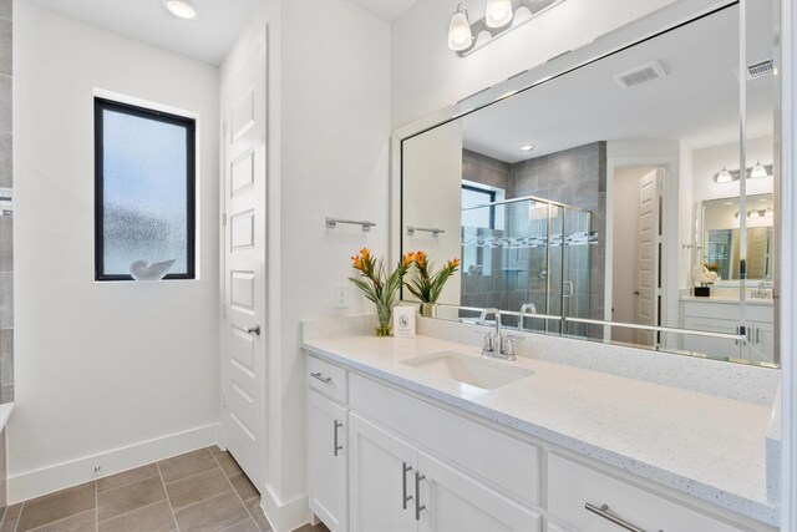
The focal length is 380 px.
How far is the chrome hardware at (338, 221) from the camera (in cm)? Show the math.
Opposite edges: (325, 221), (375, 226)
Real span ≈ 26.4 cm
Span in pixels = √((375 − 325)² + (226 − 221)²) = 50 px
Depth = focal length × real span ÷ span in pixels = 380 × 26.4 ÷ 50 = 200.6 cm
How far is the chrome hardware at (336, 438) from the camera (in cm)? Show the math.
Opposite edges: (337, 419), (337, 456)
Real span ≈ 15.1 cm
Span in pixels = 456 − 419 = 37 px
Depth = focal length × real span ÷ span in pixels = 380 × 15.1 ÷ 37 = 155.1 cm
